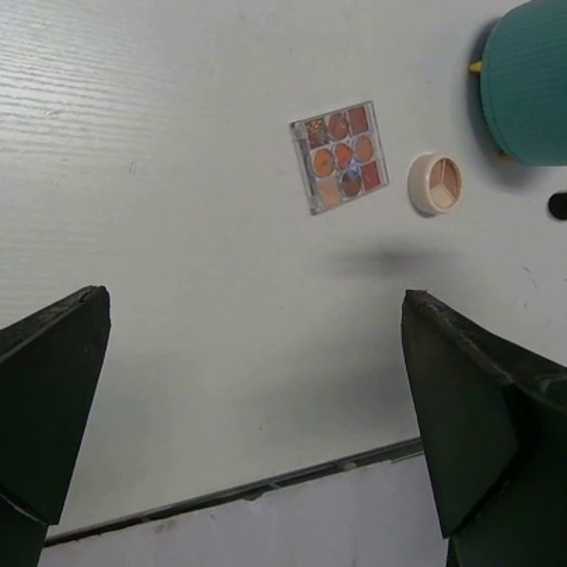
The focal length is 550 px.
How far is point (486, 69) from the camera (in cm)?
46.1
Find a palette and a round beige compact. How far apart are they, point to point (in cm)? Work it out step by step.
Palette: pixel (336, 143), depth ≈ 39.4 cm
Round beige compact: pixel (433, 178), depth ≈ 44.1 cm
Gap across the image ≈ 8.6 cm
Depth gap = 44.1 − 39.4 = 4.7 cm
Straight-line distance = √(gap across the image² + depth gap²) = √(8.6² + 4.7²) = 9.8 cm
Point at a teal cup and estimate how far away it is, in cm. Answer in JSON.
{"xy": [564, 104], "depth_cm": 41.0}
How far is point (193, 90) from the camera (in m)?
0.330
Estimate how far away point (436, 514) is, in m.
0.478
